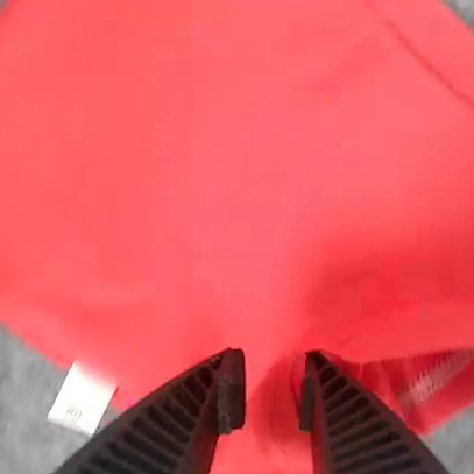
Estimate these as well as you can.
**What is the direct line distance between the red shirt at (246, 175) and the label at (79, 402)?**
The red shirt and the label sit about 9.6 cm from each other.

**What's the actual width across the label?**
The label is roughly 1.7 cm across.

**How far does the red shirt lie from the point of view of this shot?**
In this image, the depth of the red shirt is roughly 17.1 cm.

